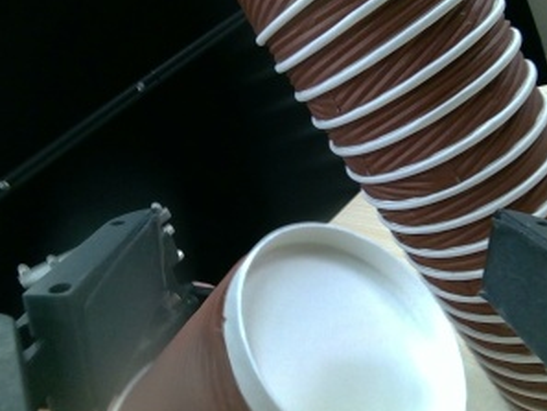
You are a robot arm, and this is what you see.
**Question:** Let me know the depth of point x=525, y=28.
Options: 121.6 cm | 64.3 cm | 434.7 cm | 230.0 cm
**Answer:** 121.6 cm

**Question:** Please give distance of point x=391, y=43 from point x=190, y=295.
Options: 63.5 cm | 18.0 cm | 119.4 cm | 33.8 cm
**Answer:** 18.0 cm

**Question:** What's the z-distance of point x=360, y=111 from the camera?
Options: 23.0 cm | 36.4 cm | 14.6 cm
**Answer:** 14.6 cm

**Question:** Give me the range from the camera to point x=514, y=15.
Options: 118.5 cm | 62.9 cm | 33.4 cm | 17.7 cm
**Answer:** 118.5 cm

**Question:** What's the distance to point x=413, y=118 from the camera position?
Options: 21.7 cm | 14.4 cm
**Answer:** 14.4 cm

